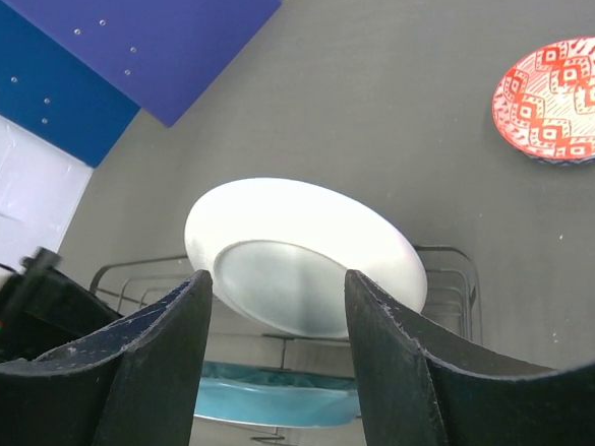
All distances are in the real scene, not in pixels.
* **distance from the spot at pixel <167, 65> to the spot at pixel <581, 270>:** 59.2 cm
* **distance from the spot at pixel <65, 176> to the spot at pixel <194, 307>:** 81.7 cm
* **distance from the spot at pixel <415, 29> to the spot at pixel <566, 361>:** 40.9 cm
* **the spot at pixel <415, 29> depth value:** 50.8 cm
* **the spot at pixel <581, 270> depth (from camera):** 33.0 cm
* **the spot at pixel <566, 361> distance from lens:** 31.3 cm
